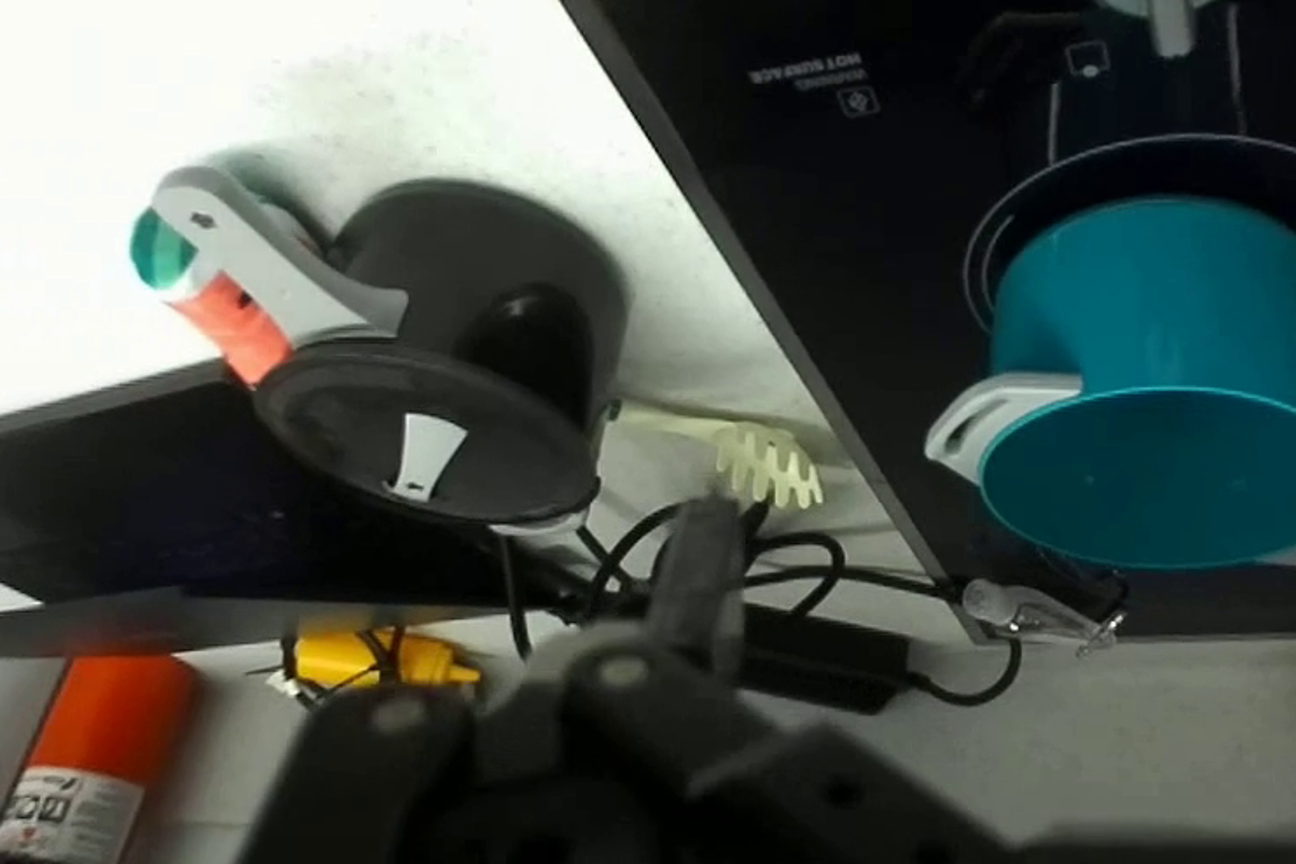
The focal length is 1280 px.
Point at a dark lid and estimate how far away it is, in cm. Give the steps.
Pixel: (428, 432)
Endpoints: (260, 384), (597, 483)
Apparent span = sqrt((597 - 260)**2 + (483 - 384)**2) = 351 px
Real span ~ 11.2 cm
Depth = focal length * real span / apparent span = 1280 * 11.2 / 351 = 40.8 cm
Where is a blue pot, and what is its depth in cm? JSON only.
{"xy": [1150, 435], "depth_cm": 45.1}
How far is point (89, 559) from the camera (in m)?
0.745
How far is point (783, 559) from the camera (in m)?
0.671
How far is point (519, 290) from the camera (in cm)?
43.1
